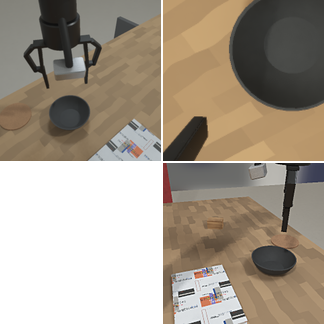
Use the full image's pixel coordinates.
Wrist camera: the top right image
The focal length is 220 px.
Between the spot at column 289, row 90 and the bowl at column 292, row 49, what's the distance? -> about 4 centimetres
How much more remote from the camera is the bowl at column 292, row 49 than the spot at column 313, row 1? -> about 4 centimetres
What's the camera's distance to the spot at column 233, row 43? -> about 21 centimetres
Pick the nearer of the spot at column 239, row 114 and the spot at column 273, row 75. -> the spot at column 273, row 75
distance from camera to the spot at column 278, row 146? -> about 28 centimetres
How far would I have to move to get from the spot at column 273, row 75 to the spot at column 239, row 114 in a straight line? -> about 7 centimetres
